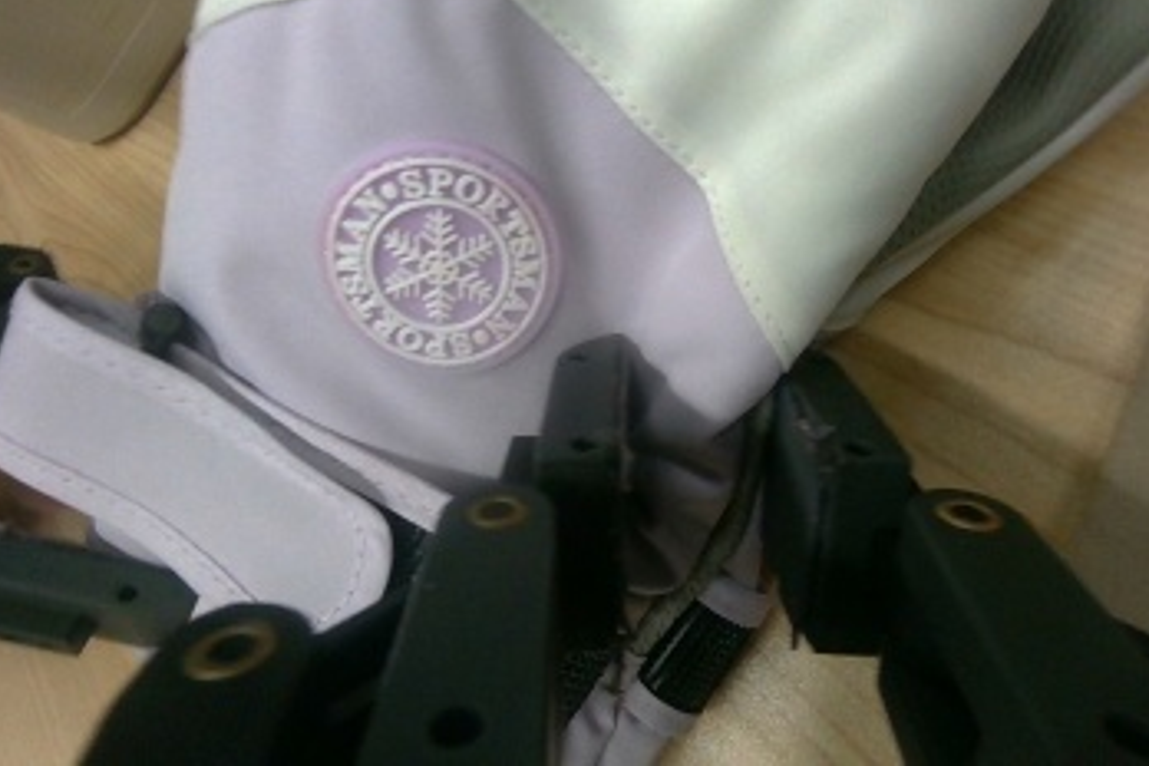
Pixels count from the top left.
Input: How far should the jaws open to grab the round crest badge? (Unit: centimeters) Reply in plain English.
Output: The round crest badge is roughly 2.9 cm across.
